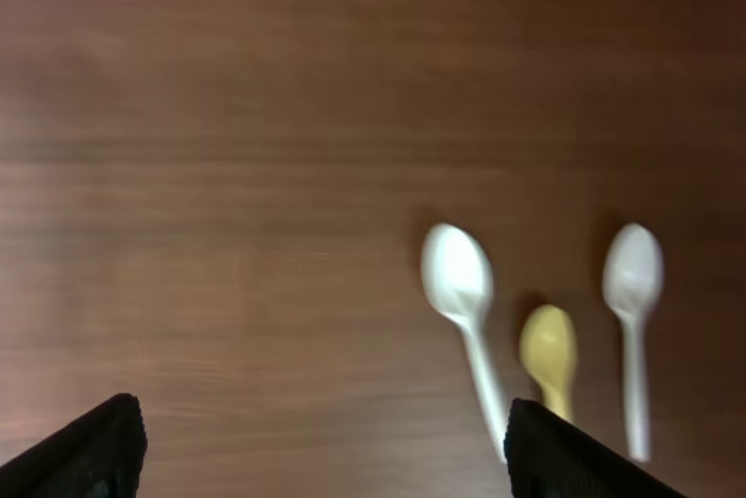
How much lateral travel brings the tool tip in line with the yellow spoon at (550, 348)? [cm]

14 cm to the right.

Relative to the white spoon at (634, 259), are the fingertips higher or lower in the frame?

Lower.

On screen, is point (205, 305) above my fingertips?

Yes.

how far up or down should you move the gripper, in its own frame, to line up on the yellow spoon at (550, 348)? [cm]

11 cm down.

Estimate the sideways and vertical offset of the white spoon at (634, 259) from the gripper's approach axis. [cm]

20 cm to the right, 6 cm down.

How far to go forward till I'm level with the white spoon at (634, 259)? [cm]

20 cm.

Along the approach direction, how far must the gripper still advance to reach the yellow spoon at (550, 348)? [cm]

18 cm.

